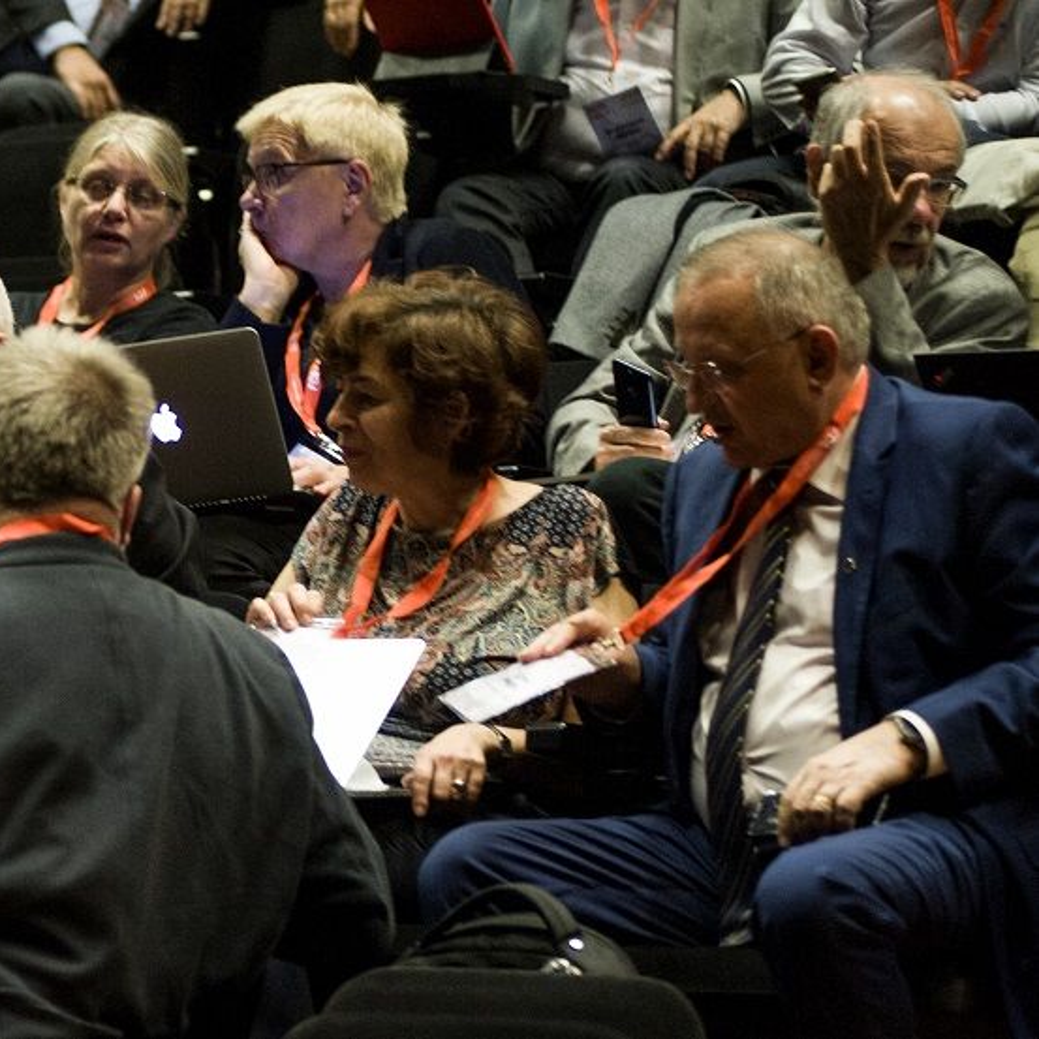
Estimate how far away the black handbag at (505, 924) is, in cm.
450.0
